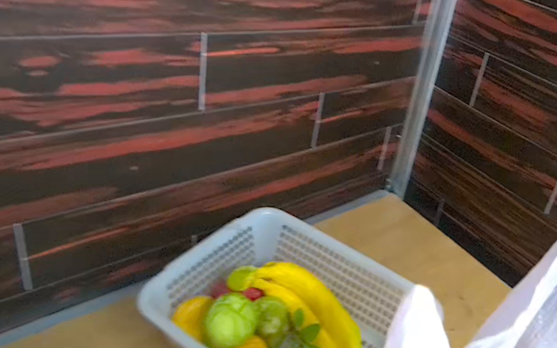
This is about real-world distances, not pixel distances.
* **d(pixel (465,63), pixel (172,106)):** 57.0 cm
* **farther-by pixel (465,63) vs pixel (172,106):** 18.4 cm
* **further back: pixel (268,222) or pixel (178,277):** pixel (268,222)
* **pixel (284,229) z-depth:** 77.2 cm
